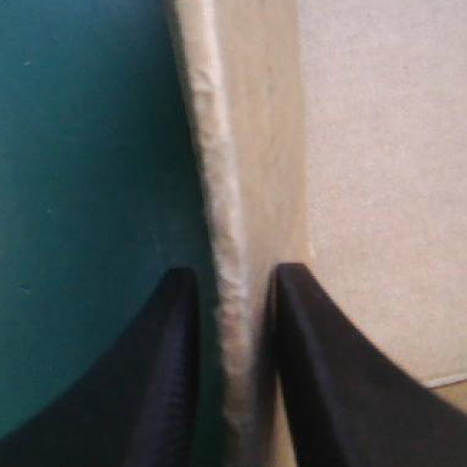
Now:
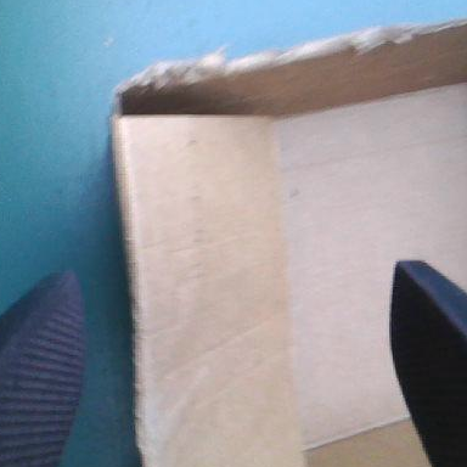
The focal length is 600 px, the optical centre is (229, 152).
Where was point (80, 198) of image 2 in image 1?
[91, 15]
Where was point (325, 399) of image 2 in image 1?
out of view
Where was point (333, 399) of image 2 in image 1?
out of view
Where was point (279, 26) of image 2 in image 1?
out of view
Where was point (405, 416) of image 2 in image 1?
out of view
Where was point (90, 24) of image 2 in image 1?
out of view
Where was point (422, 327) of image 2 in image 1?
on the gripper
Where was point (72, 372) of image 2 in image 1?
on the gripper
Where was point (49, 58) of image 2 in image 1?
out of view
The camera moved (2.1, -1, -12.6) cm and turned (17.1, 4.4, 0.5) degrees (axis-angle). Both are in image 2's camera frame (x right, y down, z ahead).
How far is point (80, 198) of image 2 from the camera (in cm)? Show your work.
Match in image 1: (91, 15)
Lens distortion: small
Without the rotation = (91, 15) rotated by (-17.1, -4.4, -0.5) degrees = (45, 197)
Parallax in x = 45 - 80 = -35 px
Pixels from centre = 45 - 229 = -184 px
Depth = (focal length · move right - pixels from centre · move ahead) / parallax = (600 · 2.1 - (-184) · (-12.6)) / (-35) = (1260 - 2318.4) / (-35) = -1058.4 / (-35) = 30.2 cm
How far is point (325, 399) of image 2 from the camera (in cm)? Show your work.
Match in image 1: out of view, so can't triangulate
Estimated depth ≈ 32.2 cm
